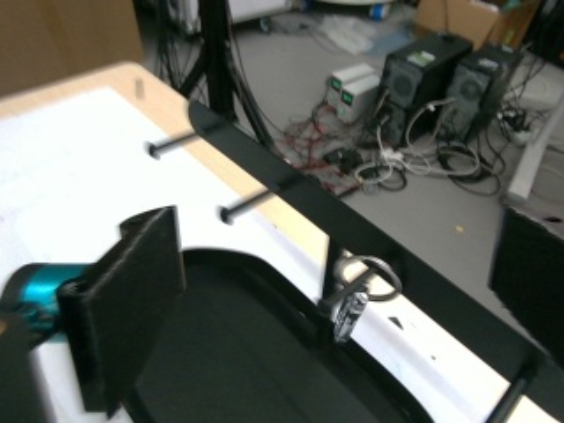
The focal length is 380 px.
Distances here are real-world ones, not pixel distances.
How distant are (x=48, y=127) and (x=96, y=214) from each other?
197 millimetres

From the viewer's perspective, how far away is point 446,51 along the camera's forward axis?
1514 millimetres

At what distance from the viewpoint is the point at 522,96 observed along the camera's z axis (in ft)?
6.888

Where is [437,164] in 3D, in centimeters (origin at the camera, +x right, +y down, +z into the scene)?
(68.0, -20.3, 163.9)

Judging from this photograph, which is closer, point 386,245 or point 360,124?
point 386,245

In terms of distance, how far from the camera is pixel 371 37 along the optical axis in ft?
8.299

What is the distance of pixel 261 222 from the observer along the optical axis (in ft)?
1.413

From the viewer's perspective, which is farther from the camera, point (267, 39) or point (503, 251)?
point (267, 39)

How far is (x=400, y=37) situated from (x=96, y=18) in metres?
1.858

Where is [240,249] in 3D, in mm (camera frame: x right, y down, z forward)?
(-43, 40, 403)

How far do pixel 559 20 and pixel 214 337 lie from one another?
2791mm

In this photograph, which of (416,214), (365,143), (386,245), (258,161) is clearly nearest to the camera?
(386,245)

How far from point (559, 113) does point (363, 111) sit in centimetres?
77.2

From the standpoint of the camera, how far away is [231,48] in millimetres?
1450

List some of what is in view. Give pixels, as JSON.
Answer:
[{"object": "small silver carabiner", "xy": [355, 305]}]

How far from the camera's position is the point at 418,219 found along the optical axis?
142.5cm

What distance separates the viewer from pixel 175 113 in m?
0.606

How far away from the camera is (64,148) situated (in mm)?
507
